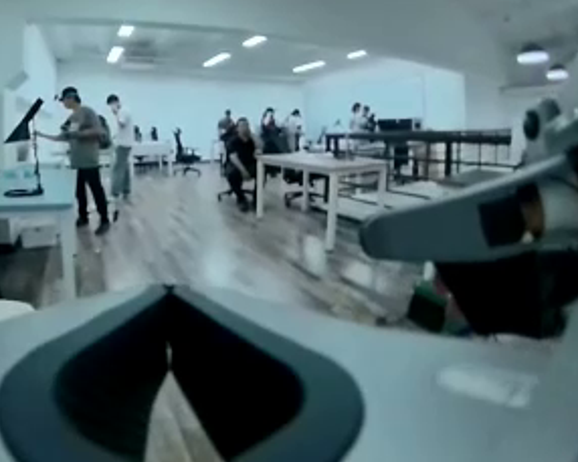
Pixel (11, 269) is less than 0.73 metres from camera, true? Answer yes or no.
no
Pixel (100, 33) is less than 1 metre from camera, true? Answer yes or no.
no
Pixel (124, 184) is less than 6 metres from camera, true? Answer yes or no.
yes
